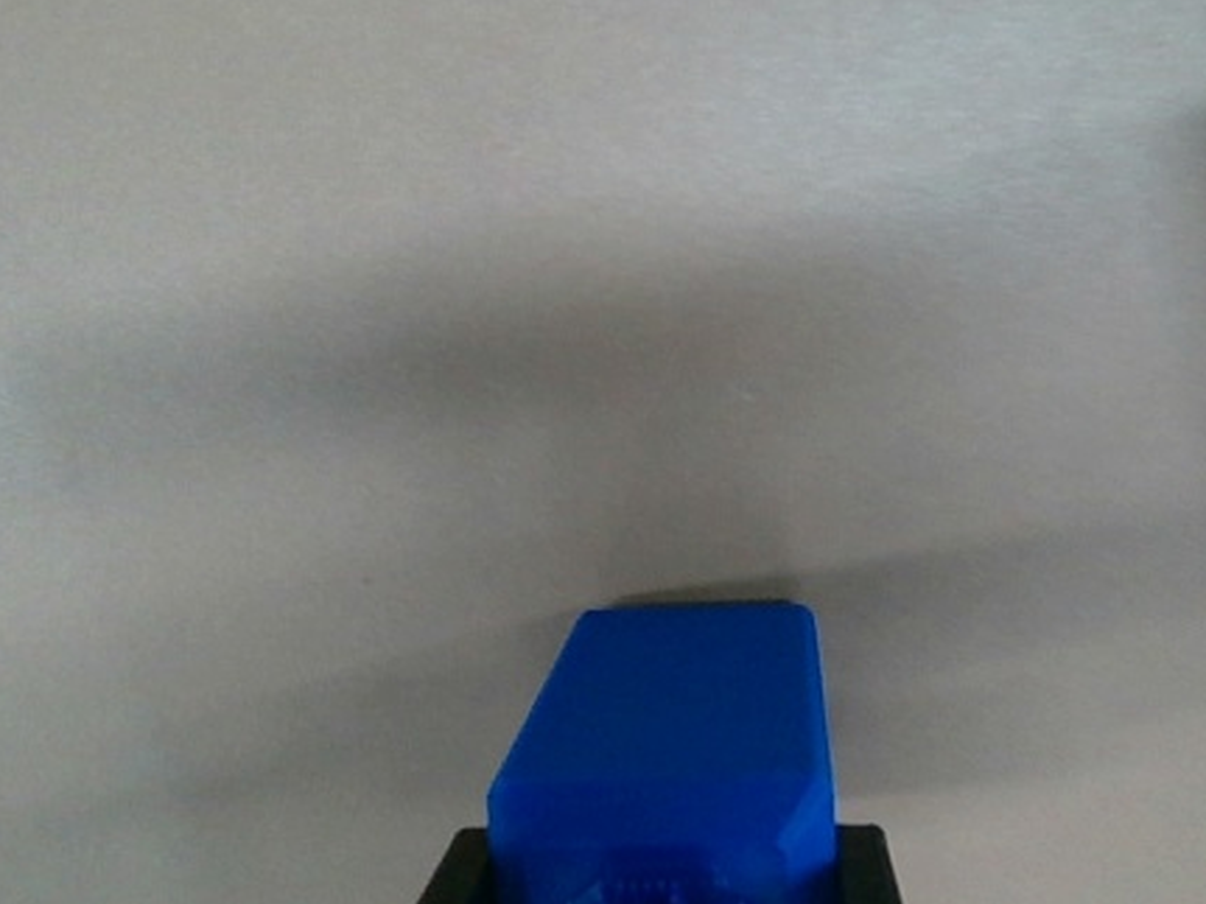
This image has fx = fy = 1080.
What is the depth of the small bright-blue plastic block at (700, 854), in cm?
13.7
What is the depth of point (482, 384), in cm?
20.5
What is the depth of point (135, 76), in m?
0.193
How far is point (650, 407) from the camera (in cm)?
20.6
